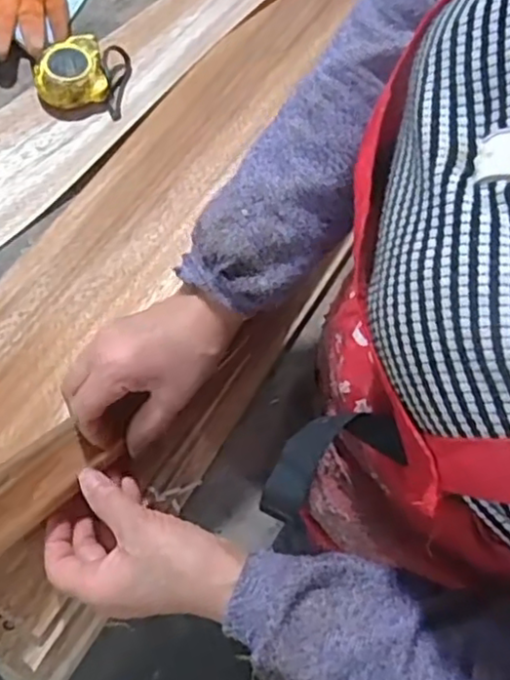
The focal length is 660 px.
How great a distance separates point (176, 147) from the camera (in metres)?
0.598

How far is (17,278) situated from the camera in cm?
52.7

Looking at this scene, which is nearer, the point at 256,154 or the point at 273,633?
the point at 273,633

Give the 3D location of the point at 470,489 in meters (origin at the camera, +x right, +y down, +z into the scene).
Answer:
(0.081, 0.058, 0.275)

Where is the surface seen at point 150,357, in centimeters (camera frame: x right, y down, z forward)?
(-7.1, 1.1, 42.9)

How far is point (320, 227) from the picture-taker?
0.415 metres

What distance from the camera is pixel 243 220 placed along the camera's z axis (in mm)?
413

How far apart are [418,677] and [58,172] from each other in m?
0.503

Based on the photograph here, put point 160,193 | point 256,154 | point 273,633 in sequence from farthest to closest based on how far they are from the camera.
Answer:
point 160,193 > point 256,154 > point 273,633

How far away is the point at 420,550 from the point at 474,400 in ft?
0.797

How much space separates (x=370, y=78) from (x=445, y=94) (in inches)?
3.89

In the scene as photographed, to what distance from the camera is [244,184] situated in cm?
41.9

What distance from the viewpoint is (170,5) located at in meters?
0.721

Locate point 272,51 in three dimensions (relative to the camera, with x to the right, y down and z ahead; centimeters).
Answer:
(1.3, -29.6, 67.2)

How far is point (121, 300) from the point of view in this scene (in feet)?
1.763

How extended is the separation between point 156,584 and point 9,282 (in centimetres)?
27.4

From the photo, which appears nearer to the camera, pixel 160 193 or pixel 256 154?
pixel 256 154

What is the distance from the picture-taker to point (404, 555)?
48.9cm

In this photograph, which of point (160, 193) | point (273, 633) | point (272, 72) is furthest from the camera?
point (272, 72)

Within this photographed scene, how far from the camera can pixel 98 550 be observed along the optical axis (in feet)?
1.463

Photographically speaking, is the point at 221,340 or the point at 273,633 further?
the point at 221,340

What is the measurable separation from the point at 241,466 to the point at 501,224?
0.345 meters

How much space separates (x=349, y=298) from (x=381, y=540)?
18.1 centimetres
